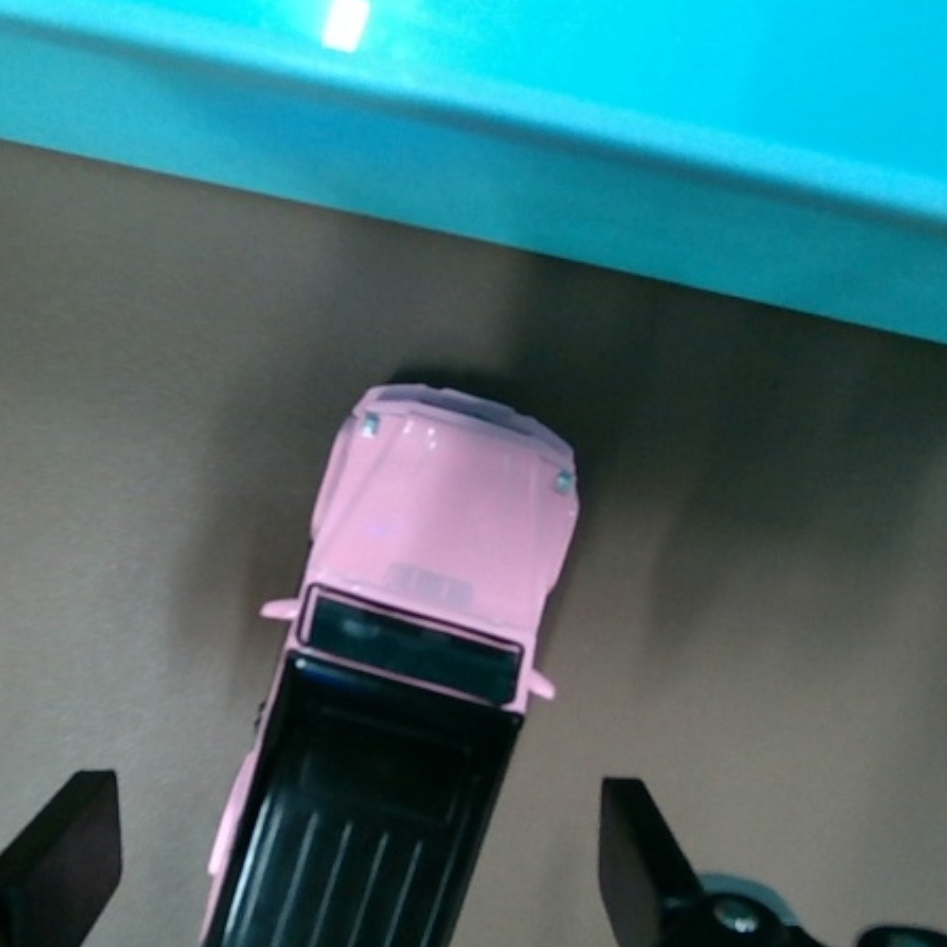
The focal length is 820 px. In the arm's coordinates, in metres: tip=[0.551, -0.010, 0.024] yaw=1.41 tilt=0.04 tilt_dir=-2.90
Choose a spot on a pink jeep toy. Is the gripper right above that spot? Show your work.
Pink jeep toy: at (356, 818)
Going straight down, the gripper lands at: (366, 793)
Gap right in the picture ≈ 0.000 m
Gap up in the picture ≈ 0.006 m, after correcting for the viewing angle (in raw pixels, the point is below the landing spot)
Picture right, in the arm's axes = (cos(yaw), sin(yaw)) = (cos(1.41), sin(1.41)) = (0.160, 0.987)
Picture up, in the arm's axes = (-sin(yaw), cos(yaw)) = (-0.987, 0.160)
Move = gap right · picture right + gap up · picture up = 0.000 · (0.160, 0.987) + 0.006 · (-0.987, 0.160) = (-0.006, 0.001) m
Target = tip + move = (0.551, -0.010) + (-0.006, 0.001) = (0.545, -0.009) m
Length of the move = √((-0.006)² + 0.001²) = 0.006 m
Lined up (within 0.02 m)? 0.006 < 0.02, so yes
